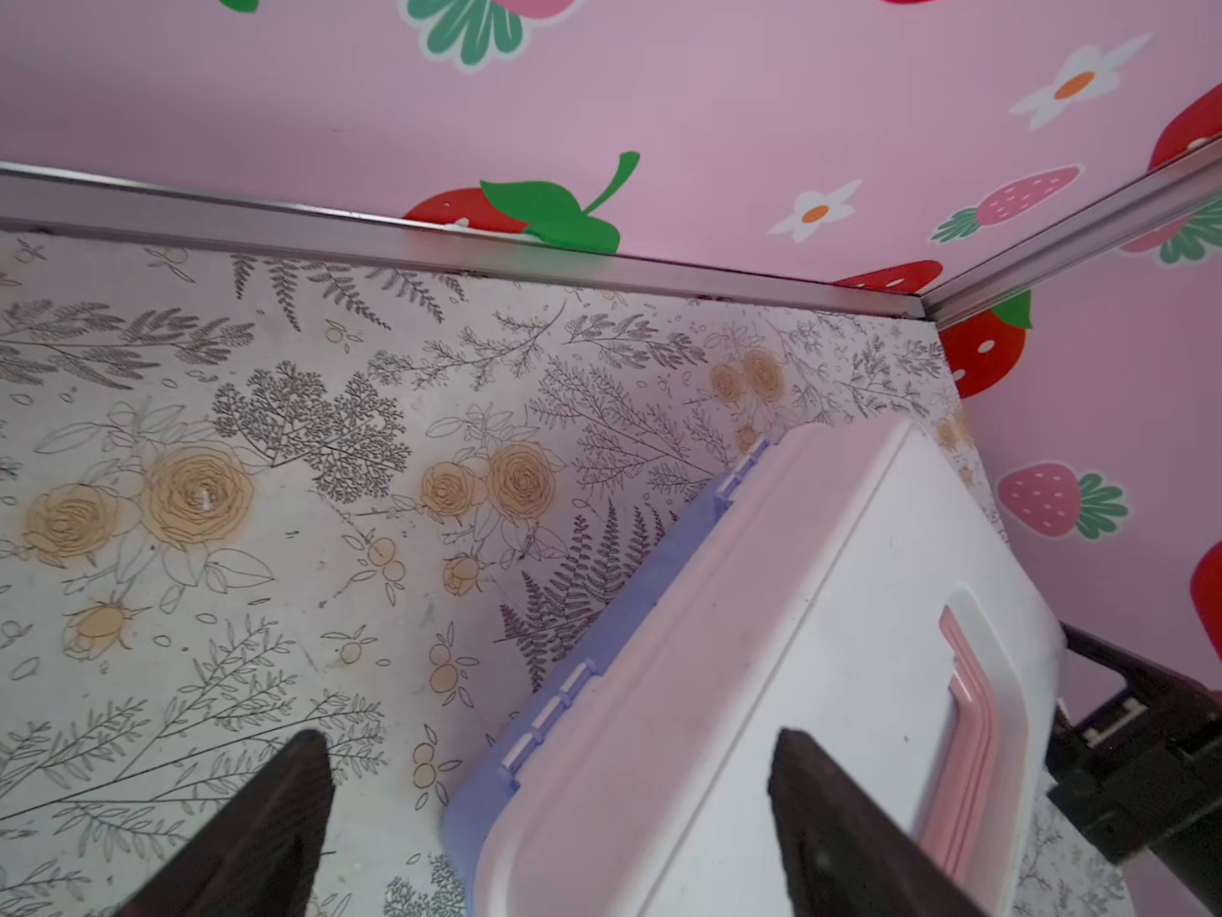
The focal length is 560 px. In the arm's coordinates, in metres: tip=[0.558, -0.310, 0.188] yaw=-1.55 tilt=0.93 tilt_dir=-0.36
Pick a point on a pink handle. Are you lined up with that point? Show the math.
Pink handle: at (966, 768)
Spot straight below the gripper: (362, 710)
Gap right in the picture ~ 0.215 m
Gap up in the picture ~ -0.020 m
Picture right, in the arm's axes = (cos(yaw), sin(yaw)) = (cos(-1.55), sin(-1.55)) = (0.021, -1.000)
Picture up, in the arm's axes = (-sin(yaw), cos(yaw)) = (1.000, 0.021)
Move = gap right * picture right + gap up * picture up = 0.215 * (0.021, -1.000) + (-0.020) * (1.000, 0.021) = (-0.015, -0.215) m
Target = tip + move = (0.558, -0.310) + (-0.015, -0.215) = (0.543, -0.525) m
Length of the move = sqrt((-0.015)**2 + (-0.215)**2) = 0.216 m
Lined up (within 0.02 m)? 0.216 >= 0.02, so no
